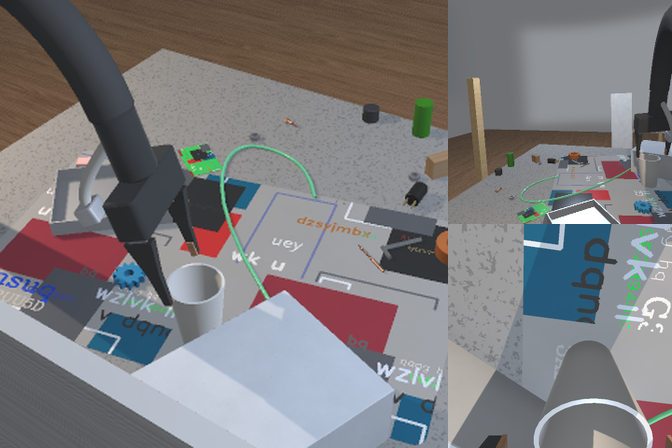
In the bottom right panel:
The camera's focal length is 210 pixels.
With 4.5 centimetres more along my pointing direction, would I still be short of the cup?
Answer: Yes.
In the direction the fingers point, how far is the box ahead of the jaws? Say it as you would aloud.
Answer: Five centimetres.
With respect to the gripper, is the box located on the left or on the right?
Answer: Left.
